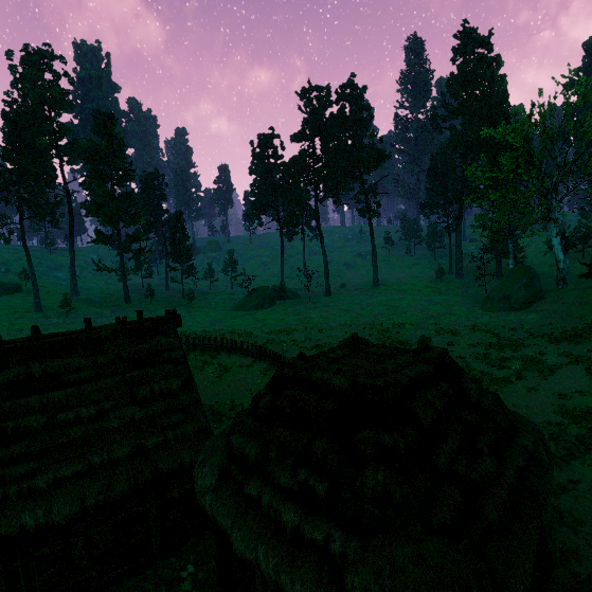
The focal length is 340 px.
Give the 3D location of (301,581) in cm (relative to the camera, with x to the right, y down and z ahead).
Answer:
(10, 478, 584)

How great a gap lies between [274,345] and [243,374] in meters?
4.68

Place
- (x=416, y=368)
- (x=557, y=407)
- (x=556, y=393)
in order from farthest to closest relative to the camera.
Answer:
(x=556, y=393) > (x=557, y=407) > (x=416, y=368)

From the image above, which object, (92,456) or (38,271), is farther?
(38,271)

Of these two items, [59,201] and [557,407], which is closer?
[557,407]

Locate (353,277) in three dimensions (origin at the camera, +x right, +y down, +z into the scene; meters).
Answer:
(12.57, -3.99, 73.46)

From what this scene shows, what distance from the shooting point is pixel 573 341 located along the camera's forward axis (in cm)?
2640

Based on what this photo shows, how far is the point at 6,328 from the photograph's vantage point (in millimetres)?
44488

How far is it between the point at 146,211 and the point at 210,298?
898 inches

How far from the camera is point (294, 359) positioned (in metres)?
8.79

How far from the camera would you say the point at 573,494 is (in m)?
11.4

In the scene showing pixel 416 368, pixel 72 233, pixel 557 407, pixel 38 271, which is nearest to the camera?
pixel 416 368

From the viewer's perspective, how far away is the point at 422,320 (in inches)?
1486

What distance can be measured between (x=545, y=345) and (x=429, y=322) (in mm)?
11566

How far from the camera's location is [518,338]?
94.9ft

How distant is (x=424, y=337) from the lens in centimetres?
1940

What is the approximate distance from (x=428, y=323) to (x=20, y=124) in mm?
63378

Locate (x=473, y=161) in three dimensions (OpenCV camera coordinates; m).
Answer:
(29.61, -22.36, 54.89)

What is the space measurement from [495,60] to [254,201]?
4616cm

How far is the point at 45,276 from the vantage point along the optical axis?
72197 mm

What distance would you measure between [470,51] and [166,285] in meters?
69.8

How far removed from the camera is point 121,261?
198ft

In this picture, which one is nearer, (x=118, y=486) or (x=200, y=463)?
(x=200, y=463)
